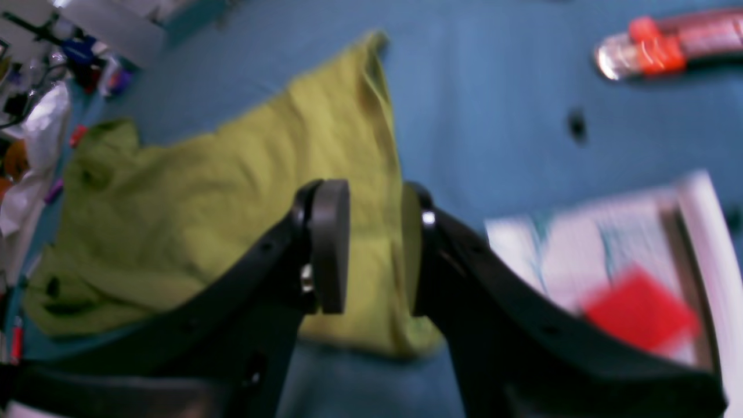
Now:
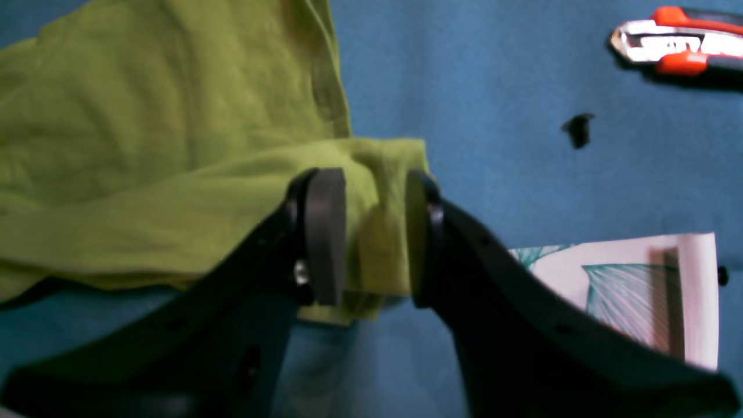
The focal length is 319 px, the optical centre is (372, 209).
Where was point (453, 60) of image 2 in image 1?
[472, 99]
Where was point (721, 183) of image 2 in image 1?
[726, 149]
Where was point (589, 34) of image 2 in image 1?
[576, 59]
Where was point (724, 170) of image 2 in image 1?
[727, 138]
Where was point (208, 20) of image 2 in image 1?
[313, 108]
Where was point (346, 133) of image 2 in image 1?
[398, 162]
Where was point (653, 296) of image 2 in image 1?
[673, 257]
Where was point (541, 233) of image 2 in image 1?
[555, 213]
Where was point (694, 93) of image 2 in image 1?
[681, 81]
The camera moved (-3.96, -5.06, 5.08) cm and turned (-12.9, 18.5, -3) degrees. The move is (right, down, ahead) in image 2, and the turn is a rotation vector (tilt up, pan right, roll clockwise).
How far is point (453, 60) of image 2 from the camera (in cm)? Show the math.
In image 1: (472, 99)
Lens distortion: small
Without the rotation = (472, 99) rotated by (12.9, -18.5, 3) degrees = (378, 22)
Shift in x = 378 - 453 = -75 px
Pixels from centre = 378 - 372 = 6 px
Depth = (focal length * move right - pixels from centre * move ahead) / shift = (319 * (-3.96) - 6 * 5.08) / (-75) = (-1263.24 - 30.48) / (-75) = -1293.72 / (-75) = 17.2 cm
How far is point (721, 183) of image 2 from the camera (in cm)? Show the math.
In image 1: (726, 149)
Lens distortion: too large to triangulate
Depth: about 14.7 cm
